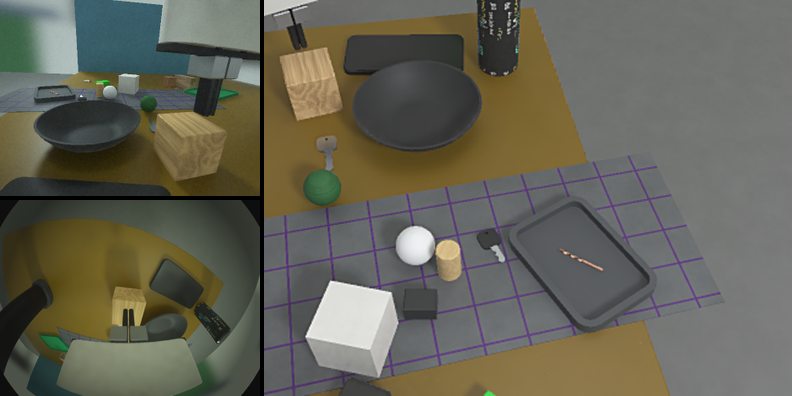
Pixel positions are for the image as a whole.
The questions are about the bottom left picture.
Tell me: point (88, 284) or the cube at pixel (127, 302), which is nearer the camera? The cube at pixel (127, 302)
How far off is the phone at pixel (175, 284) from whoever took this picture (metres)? ~0.190 metres
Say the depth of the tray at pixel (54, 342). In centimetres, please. ~30.4 centimetres
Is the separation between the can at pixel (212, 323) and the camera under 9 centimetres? No
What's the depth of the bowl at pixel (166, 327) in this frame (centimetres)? ~26.1 centimetres
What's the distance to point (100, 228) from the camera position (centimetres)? ~13.6 centimetres
